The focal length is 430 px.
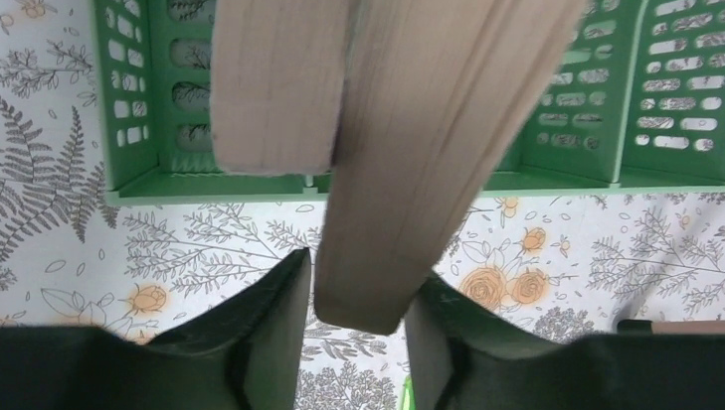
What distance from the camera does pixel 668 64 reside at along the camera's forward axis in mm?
271

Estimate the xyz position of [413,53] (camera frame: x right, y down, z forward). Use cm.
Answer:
(0.7, -2.2, 6.2)

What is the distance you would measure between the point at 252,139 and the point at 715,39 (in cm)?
29.3

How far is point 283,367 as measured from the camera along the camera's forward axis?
86 mm

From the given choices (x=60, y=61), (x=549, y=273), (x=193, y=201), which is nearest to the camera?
(x=193, y=201)

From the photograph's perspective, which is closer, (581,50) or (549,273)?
(581,50)

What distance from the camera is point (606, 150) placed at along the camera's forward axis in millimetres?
221

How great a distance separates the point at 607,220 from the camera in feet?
1.116

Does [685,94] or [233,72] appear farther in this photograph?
[685,94]

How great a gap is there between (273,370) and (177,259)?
0.215 metres

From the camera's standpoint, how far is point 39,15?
223mm

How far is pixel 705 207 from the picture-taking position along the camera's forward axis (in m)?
0.362

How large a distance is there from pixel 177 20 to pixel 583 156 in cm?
24.0

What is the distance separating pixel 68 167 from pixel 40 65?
56 millimetres

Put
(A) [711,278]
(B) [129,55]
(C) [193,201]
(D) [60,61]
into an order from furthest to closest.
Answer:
(A) [711,278] > (D) [60,61] > (B) [129,55] > (C) [193,201]

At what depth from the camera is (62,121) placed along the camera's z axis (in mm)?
236

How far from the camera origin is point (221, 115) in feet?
0.228

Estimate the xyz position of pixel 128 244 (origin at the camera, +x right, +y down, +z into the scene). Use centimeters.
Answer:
(-14.3, 2.4, 25.8)

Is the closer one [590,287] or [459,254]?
[459,254]

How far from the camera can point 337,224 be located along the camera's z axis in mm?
88

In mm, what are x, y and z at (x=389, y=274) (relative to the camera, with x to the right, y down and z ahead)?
(6, 16, 98)

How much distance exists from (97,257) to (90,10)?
15.5 centimetres

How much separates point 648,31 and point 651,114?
0.056 meters
